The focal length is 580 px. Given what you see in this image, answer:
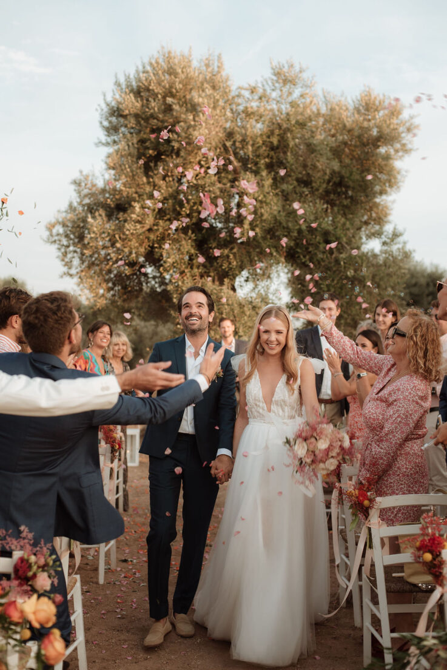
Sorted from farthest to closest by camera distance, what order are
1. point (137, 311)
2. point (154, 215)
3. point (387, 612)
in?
point (137, 311)
point (154, 215)
point (387, 612)

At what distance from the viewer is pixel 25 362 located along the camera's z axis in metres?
2.62

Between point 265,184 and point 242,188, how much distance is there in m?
0.59

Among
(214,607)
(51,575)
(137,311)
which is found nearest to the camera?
(51,575)

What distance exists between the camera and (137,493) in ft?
32.2

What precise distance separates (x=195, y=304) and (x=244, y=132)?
10320mm

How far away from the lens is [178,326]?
541 inches

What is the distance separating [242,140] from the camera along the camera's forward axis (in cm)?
1368

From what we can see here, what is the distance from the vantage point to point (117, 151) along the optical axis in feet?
44.5

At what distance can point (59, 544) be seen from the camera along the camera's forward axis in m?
2.84

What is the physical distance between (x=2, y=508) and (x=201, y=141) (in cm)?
532

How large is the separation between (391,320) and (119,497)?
4.13 m

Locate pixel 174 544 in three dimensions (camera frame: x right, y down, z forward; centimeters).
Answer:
(-57, 241, 665)

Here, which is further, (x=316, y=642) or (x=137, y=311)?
(x=137, y=311)

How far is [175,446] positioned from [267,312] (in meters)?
1.17

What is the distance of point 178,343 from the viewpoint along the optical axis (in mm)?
4406

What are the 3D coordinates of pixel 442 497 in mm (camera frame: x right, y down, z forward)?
(1189, 881, 3137)

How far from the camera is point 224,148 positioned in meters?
13.8

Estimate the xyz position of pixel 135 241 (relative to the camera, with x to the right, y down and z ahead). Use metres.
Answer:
(-2.02, -2.15, 13.24)

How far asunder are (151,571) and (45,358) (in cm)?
212

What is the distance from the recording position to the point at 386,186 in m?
14.5

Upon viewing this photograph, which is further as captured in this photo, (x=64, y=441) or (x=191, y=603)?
(x=191, y=603)

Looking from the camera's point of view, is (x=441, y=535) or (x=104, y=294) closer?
(x=441, y=535)
